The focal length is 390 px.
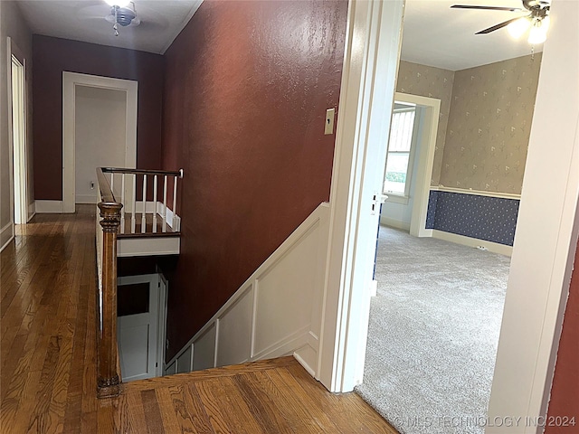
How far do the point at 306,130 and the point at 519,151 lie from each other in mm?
4133

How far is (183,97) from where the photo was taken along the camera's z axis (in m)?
4.92

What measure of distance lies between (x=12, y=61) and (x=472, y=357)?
5104 mm

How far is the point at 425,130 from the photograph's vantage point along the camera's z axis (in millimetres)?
6031

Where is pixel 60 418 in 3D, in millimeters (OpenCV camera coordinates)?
(-861, 756, 1468)

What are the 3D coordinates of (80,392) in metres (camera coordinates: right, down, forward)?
(-0.87, 0.74, 1.63)

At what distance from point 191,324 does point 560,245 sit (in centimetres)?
390

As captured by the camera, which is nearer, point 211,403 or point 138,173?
point 211,403

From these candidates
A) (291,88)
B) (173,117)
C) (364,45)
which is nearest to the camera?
(364,45)

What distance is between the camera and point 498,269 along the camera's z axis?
13.9ft

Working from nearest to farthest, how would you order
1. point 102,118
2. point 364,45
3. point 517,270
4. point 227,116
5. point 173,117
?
point 517,270 → point 364,45 → point 227,116 → point 173,117 → point 102,118

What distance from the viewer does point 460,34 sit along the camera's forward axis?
4406 mm

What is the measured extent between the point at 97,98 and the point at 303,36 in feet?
19.6

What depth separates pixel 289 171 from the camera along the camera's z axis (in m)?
2.23

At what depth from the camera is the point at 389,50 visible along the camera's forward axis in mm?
1639

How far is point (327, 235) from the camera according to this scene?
1.81 meters

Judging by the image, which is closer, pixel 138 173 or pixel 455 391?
pixel 455 391

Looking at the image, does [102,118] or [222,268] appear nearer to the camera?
[222,268]

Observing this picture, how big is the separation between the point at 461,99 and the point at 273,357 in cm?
512

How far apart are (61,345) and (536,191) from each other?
2.21 meters

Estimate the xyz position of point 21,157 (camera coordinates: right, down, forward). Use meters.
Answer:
(-3.25, -0.72, 4.74)

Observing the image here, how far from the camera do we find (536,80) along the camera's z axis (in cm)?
485

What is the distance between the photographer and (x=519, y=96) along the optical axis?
198 inches
